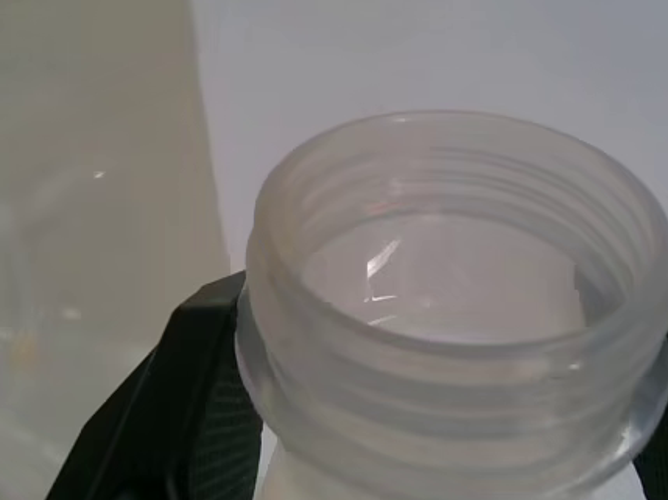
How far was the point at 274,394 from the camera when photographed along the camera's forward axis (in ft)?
0.25

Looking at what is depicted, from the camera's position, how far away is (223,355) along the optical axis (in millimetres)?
71

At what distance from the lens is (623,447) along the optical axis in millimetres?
75

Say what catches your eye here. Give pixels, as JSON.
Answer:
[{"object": "clear threaded-neck jar", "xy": [458, 276]}]

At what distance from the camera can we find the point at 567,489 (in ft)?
0.25

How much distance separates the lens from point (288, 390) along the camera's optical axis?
0.245 feet

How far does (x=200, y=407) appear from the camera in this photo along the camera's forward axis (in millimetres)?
66

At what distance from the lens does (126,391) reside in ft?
0.22

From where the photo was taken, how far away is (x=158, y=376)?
0.226 ft

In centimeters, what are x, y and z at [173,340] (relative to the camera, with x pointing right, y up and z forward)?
(-1.8, -1.0, 7.3)
